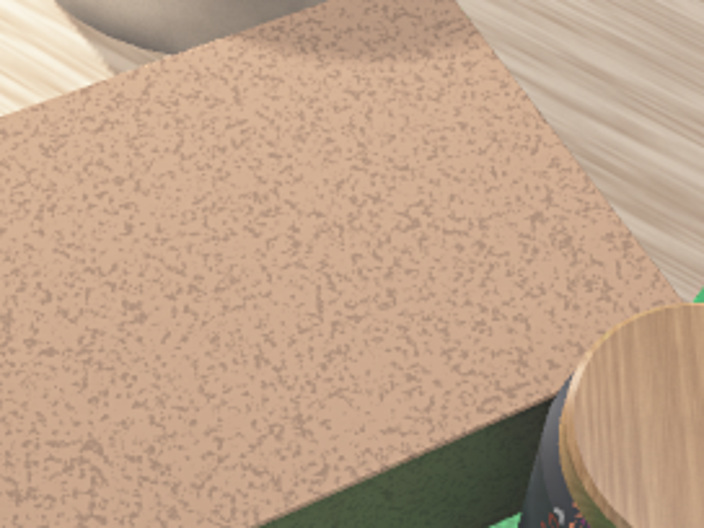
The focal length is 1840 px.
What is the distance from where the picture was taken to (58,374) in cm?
52.0

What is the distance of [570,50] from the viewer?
0.697 metres

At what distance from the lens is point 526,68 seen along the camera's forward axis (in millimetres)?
690

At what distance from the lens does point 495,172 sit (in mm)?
571

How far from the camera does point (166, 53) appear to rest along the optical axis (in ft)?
2.244
